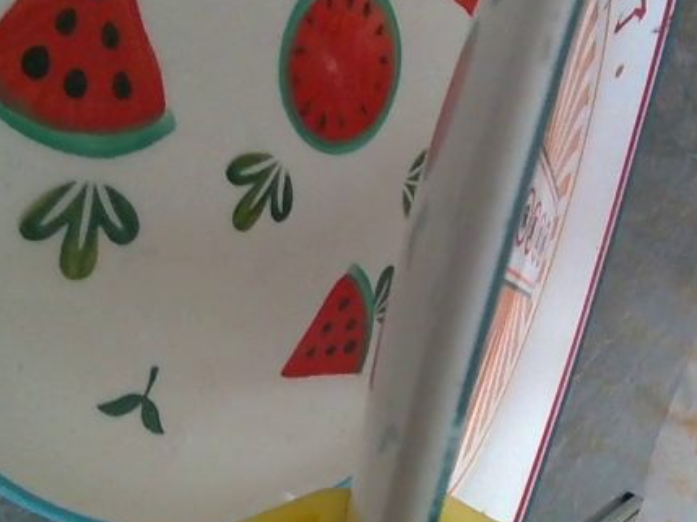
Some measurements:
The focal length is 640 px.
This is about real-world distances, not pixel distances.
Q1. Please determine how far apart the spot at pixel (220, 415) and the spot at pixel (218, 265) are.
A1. 0.037 m

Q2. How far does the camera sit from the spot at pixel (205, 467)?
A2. 0.147 m

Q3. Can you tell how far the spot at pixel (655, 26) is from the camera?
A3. 0.156 m

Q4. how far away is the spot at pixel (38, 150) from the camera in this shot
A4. 0.105 m

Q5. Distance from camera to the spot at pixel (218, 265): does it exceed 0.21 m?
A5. nope

